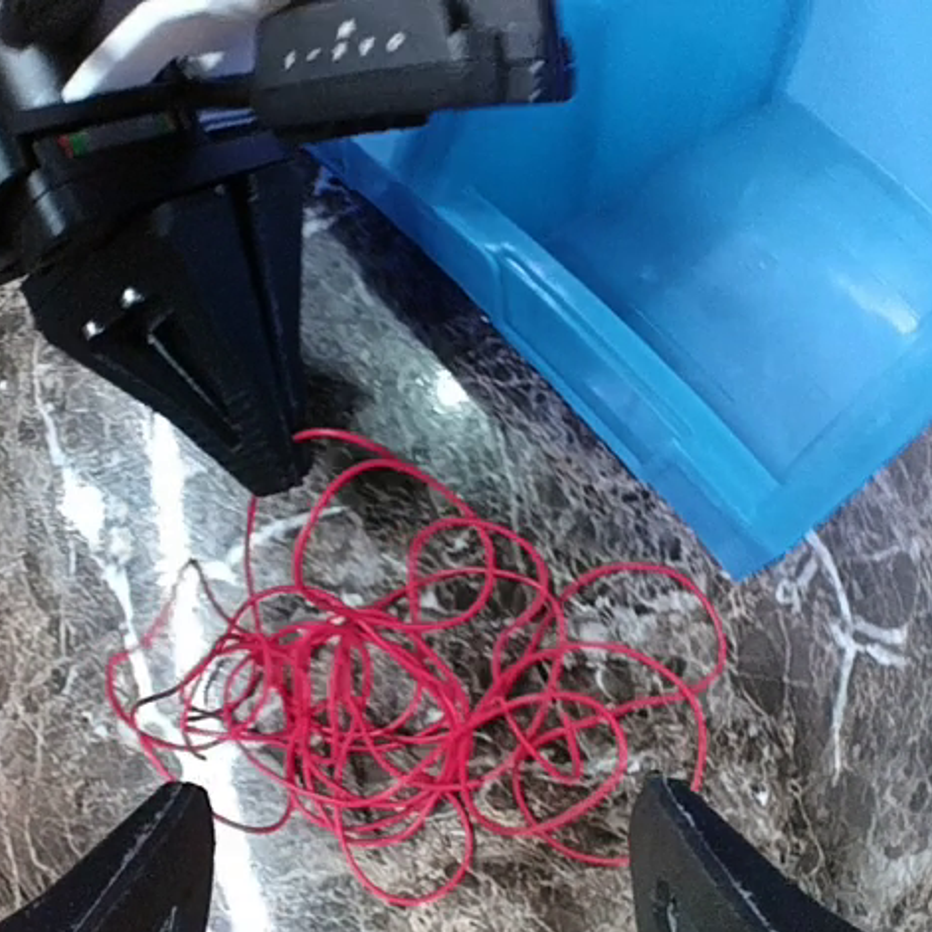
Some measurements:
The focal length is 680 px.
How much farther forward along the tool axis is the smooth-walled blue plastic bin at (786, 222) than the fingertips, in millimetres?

The smooth-walled blue plastic bin at (786, 222): 205 millimetres.

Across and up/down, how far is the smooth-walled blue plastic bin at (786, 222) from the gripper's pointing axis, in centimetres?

Move 15.4 centimetres right and 7.9 centimetres up.

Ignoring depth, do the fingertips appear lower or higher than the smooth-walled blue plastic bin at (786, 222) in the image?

In the image, the fingertips appear lower than the smooth-walled blue plastic bin at (786, 222).

